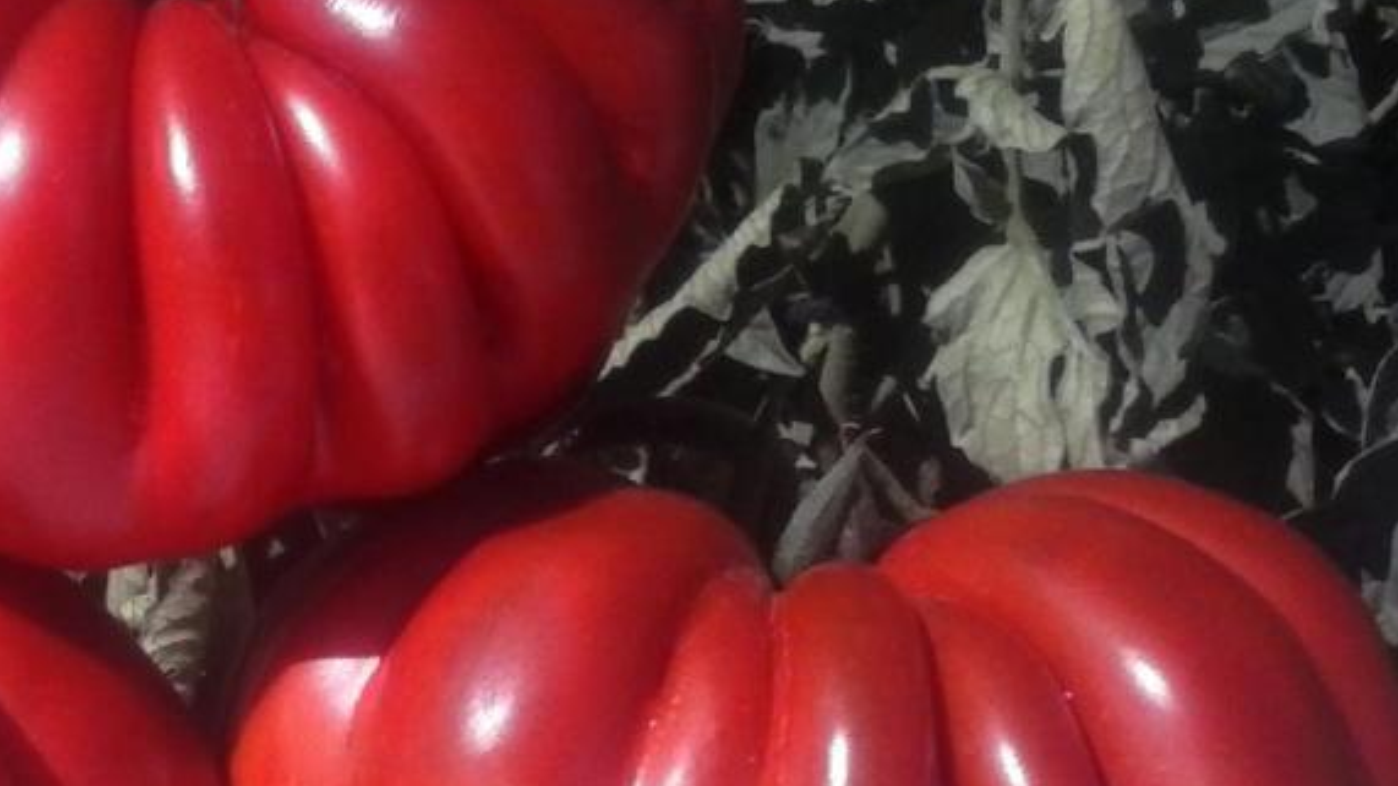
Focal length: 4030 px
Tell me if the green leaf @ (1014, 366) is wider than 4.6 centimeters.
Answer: No
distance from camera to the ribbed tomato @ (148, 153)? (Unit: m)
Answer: Roughly 0.428 meters
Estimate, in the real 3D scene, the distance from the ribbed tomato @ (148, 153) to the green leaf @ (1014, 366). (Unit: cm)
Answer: Roughly 11.1 centimeters
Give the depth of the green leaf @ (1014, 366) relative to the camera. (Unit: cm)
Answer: Roughly 47.1 centimeters
